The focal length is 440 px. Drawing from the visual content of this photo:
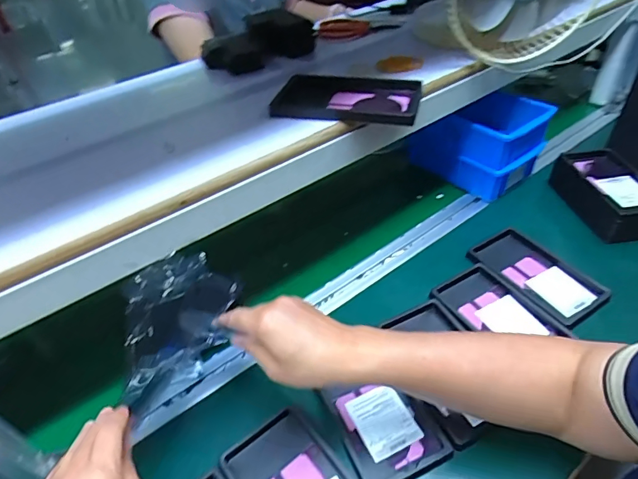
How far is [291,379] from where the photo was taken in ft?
1.22

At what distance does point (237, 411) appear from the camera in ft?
1.64

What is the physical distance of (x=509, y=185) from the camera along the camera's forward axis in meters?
0.70

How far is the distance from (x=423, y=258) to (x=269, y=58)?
36.1cm

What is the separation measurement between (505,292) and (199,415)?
0.41 meters

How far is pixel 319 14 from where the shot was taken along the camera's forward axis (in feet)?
4.12

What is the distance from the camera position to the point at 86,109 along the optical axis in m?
0.50

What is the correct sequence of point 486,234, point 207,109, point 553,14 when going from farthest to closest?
point 486,234
point 553,14
point 207,109

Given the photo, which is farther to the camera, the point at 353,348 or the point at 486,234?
the point at 486,234

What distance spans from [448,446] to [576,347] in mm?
150

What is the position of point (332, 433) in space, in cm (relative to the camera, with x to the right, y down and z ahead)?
(1.3, 19.7, 44.7)

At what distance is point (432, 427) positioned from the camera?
1.442ft

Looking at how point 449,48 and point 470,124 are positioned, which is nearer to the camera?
point 449,48

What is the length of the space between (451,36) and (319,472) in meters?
0.53

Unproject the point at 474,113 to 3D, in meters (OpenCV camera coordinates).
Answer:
(0.226, -0.184, 0.638)

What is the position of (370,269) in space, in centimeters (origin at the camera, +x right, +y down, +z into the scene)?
(7.4, 4.3, 62.7)

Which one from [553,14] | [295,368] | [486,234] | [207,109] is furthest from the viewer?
[486,234]

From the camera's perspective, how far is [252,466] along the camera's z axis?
43.1 centimetres

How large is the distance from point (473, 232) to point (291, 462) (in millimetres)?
415

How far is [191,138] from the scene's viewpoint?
462 millimetres

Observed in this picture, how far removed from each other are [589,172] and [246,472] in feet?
2.12

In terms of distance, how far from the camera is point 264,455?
43.8 cm

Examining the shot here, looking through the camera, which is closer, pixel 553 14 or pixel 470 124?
pixel 553 14
